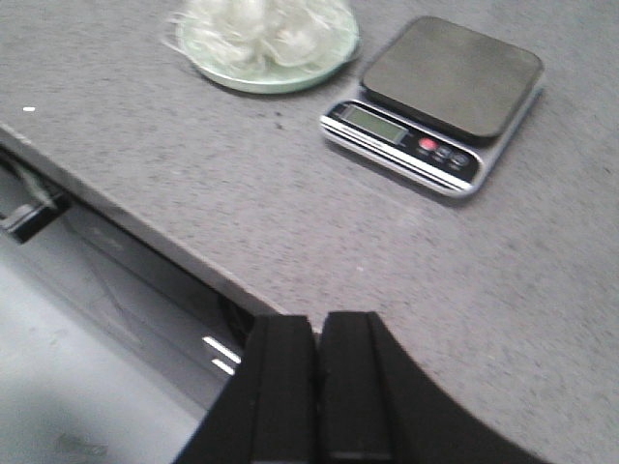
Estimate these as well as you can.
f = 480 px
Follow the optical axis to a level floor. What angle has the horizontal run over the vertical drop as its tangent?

around 35°

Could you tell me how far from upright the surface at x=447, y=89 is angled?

around 89°

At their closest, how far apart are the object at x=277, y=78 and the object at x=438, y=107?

around 30 millimeters

